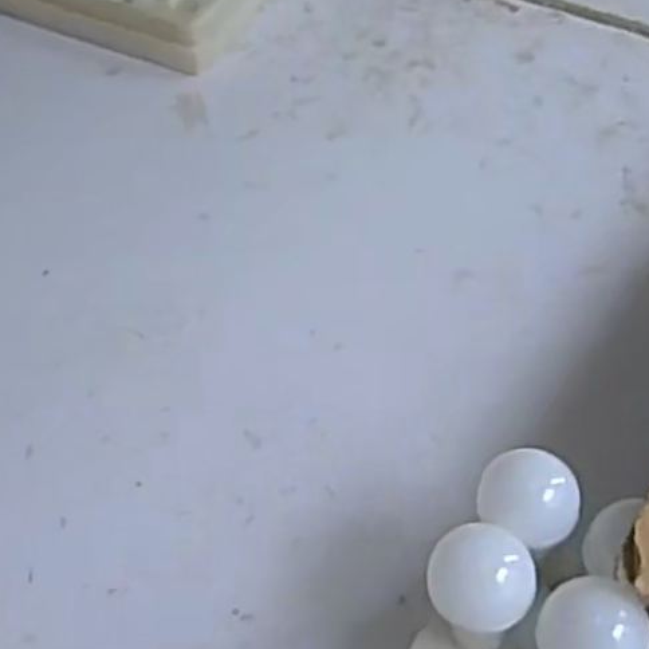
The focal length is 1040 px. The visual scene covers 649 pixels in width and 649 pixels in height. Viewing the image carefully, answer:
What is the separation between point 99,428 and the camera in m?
0.881

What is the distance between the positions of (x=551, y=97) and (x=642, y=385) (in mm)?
435

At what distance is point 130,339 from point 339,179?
291 millimetres

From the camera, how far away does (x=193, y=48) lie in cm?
119.9

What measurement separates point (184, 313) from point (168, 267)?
0.196 feet

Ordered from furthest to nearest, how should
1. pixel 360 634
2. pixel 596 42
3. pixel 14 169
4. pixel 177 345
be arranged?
pixel 596 42, pixel 14 169, pixel 177 345, pixel 360 634

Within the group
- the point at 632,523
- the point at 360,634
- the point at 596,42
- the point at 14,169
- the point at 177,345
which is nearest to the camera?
the point at 632,523

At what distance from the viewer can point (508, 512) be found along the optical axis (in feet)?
2.207

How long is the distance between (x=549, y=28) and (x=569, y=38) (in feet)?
0.092

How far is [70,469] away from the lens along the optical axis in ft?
2.795

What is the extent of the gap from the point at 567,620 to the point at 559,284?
1.396 ft

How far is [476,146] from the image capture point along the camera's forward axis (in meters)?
1.113

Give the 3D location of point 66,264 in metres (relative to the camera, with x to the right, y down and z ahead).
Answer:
(-0.251, -0.058, 1.014)

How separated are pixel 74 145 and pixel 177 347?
0.312 meters

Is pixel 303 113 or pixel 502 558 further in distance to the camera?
pixel 303 113

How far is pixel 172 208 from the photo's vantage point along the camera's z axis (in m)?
1.068

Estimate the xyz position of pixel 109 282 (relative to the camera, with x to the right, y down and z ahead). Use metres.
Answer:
(-0.207, -0.040, 1.002)

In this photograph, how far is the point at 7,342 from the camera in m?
0.942

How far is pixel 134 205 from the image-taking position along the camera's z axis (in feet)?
3.519

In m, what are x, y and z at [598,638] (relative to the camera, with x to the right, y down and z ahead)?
(0.163, 0.186, 0.615)

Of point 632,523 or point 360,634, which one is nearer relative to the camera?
point 632,523

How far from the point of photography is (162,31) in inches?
46.64

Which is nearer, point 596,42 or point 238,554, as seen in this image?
point 238,554
